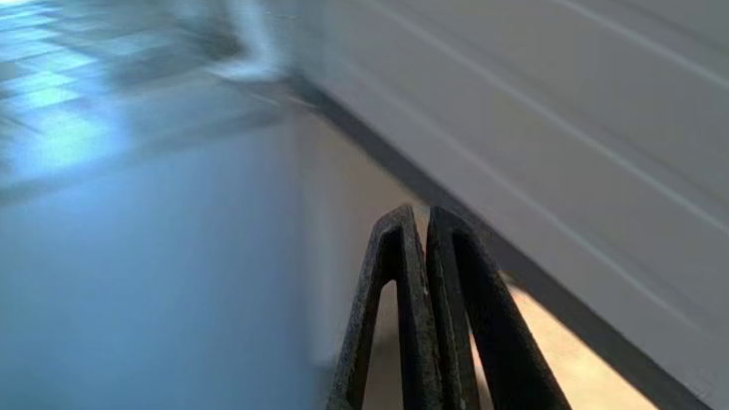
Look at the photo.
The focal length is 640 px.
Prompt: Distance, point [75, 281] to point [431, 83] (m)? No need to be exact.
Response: about 0.47 m

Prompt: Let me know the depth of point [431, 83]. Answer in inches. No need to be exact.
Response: about 15 in

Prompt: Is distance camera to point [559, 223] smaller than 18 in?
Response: yes

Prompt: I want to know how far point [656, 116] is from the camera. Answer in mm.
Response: about 261 mm

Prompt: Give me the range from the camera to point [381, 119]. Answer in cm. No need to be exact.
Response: about 45 cm

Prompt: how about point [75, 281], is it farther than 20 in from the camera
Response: yes

